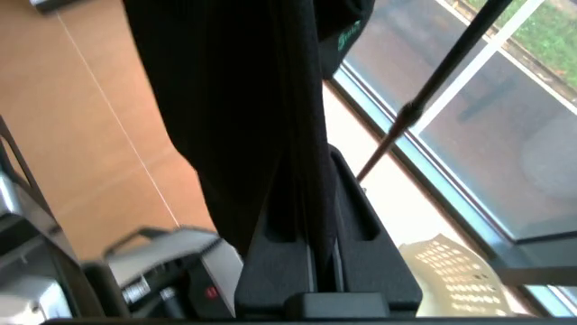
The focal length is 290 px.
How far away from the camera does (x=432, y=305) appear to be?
107.7cm

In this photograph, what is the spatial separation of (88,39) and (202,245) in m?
1.260

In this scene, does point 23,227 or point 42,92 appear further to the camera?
point 42,92

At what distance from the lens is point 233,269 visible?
0.891 m

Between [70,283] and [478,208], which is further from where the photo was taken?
[478,208]

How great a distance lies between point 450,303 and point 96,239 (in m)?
1.340

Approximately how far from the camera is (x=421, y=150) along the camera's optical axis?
132.4 centimetres

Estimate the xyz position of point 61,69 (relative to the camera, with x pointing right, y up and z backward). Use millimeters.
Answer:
(-1079, 454, -1357)

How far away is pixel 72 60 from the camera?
4.524ft

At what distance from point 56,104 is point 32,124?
0.126m

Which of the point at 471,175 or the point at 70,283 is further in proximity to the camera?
the point at 471,175

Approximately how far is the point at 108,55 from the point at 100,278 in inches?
53.95

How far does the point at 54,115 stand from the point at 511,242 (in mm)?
2022

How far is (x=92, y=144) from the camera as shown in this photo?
48.64 inches

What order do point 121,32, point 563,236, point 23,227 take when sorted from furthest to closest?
1. point 121,32
2. point 563,236
3. point 23,227

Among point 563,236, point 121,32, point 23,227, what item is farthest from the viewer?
point 121,32

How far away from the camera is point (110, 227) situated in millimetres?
1125

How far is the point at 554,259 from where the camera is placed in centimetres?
87.4

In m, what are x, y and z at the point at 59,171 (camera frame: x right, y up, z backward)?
(-0.952, -0.032, -1.186)

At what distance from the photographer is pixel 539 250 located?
0.976 metres

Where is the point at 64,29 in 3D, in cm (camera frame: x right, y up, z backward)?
(-113.6, 68.4, -144.3)

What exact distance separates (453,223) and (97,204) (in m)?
1.477

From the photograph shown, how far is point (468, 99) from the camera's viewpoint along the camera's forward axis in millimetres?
1082
